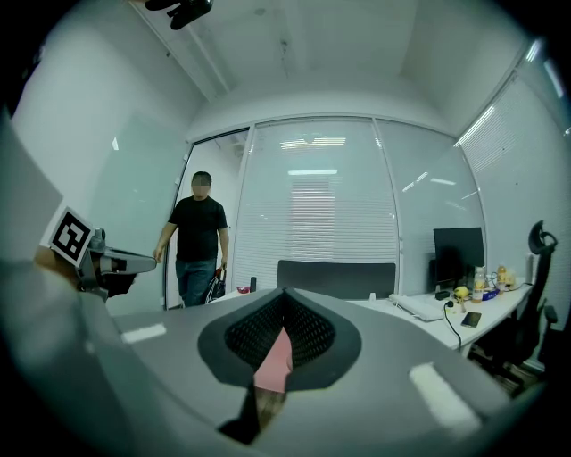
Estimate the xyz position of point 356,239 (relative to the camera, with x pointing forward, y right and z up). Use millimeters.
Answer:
(846, 477, -108)

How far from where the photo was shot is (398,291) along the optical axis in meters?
0.687

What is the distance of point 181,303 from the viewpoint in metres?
1.594

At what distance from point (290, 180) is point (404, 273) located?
1081 millimetres

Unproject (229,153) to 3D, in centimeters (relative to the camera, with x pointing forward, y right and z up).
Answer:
(254.5, -117.4, 146.7)

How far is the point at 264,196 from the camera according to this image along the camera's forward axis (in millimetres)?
1059

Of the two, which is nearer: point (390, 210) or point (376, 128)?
point (390, 210)

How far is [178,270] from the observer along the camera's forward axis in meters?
1.059

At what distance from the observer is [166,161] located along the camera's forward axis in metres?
1.183

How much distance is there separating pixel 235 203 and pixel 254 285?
2.203 ft

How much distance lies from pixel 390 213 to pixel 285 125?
1235 mm

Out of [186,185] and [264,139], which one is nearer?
[264,139]

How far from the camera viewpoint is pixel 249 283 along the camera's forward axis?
94.7 centimetres

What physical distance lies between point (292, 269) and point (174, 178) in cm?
169.8

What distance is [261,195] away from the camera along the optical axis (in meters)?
1.068

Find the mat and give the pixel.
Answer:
(276, 361)

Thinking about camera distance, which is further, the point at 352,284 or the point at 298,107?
the point at 298,107

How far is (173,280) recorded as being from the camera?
1.563 metres
